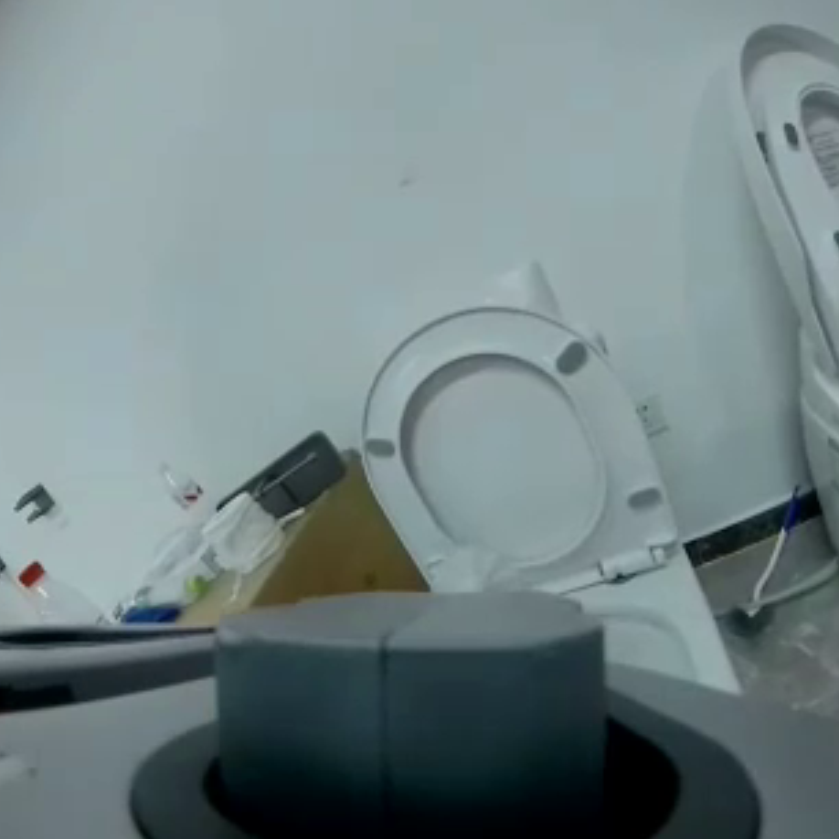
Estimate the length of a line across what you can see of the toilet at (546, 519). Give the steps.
Physical size ≈ 34.1 cm
Edge pixels: (423, 567), (658, 477)
Size in pixels = sqrt((658 - 423)^2 + (567 - 477)^2) = 252 px
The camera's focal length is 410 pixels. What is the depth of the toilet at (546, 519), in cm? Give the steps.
Depth = focal length * physical size / size in pixels = 410 * 34.1 / 252 = 55.5 cm
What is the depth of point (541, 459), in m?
0.510
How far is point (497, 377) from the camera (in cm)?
48.4
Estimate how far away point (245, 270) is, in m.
0.727
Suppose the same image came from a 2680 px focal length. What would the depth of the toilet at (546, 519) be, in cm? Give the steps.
Depth = focal length * physical size / size in pixels = 2680 * 34.1 / 252 = 362.7 cm
